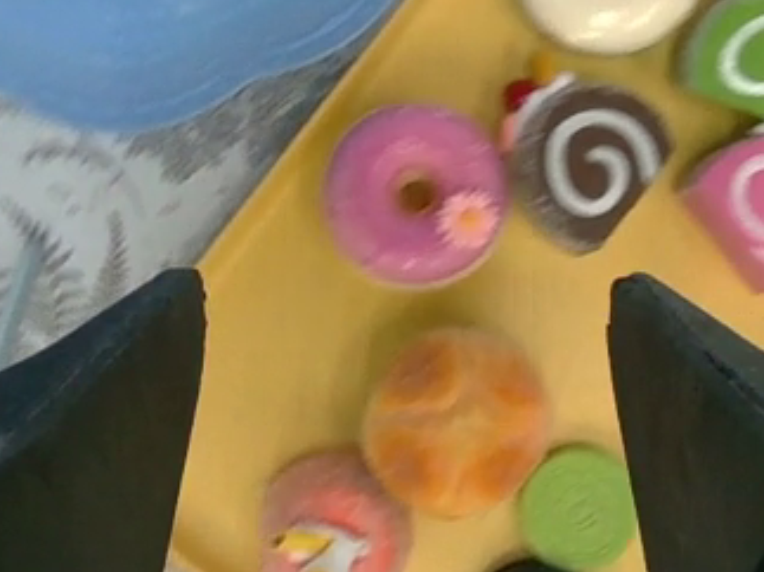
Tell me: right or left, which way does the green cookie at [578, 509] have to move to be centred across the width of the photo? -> left
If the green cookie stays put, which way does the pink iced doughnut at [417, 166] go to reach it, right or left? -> right
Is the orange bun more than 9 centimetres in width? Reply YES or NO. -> NO
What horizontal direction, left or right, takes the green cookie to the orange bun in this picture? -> left
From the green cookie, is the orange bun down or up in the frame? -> up
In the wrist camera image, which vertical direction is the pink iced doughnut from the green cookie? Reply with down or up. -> up
